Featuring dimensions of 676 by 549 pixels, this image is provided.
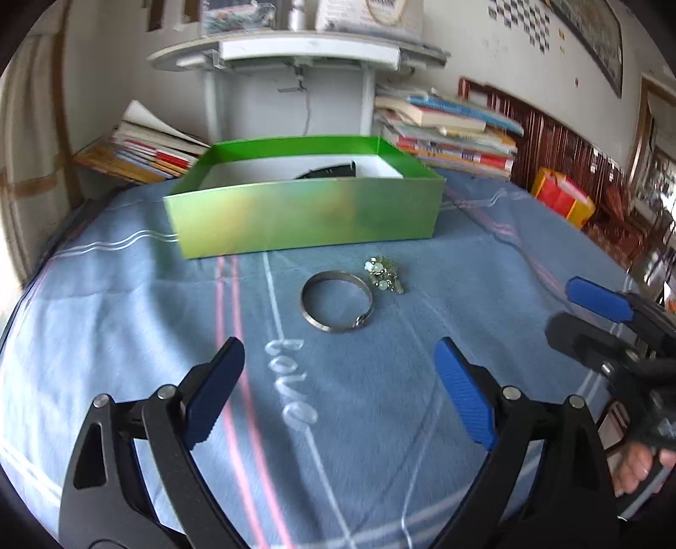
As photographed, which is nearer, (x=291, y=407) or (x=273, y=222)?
(x=291, y=407)

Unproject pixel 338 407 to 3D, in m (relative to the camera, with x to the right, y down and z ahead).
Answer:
(0.000, 0.084, 0.141)

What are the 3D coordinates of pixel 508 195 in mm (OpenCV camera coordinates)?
(328, -140, 408)

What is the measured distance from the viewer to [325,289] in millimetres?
218

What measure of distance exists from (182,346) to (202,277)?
7.8cm

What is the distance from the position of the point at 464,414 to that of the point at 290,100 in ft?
2.129

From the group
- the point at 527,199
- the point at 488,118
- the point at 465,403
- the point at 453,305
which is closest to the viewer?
the point at 465,403

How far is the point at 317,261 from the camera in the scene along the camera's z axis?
0.810ft

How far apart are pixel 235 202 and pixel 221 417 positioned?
171 mm

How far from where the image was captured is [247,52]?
0.744 feet

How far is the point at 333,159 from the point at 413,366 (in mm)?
343

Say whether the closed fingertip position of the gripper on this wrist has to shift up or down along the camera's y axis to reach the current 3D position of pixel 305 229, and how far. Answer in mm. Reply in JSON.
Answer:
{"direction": "up", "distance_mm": 72}

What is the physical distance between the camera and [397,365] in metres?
0.165

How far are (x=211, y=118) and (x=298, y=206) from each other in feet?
1.303

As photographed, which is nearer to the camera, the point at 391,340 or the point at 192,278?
the point at 391,340

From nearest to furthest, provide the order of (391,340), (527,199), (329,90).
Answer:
1. (391,340)
2. (527,199)
3. (329,90)

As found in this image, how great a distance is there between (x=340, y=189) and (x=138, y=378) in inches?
9.01

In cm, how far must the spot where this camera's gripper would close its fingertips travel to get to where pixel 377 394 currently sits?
5.5

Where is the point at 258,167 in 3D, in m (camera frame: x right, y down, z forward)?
(-0.125, -0.158, 0.373)

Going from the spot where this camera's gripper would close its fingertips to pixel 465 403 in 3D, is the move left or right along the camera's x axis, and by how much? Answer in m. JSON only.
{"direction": "right", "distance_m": 0.046}

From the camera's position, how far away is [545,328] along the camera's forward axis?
18.7 cm

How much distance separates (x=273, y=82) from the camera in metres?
0.474

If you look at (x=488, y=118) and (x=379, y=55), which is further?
(x=488, y=118)

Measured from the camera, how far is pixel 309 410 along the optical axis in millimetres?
138

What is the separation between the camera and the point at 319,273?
0.223 meters

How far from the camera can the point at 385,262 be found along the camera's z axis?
8.94 inches

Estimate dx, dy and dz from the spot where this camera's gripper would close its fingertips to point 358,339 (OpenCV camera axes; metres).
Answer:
(0.015, 0.017, 0.051)
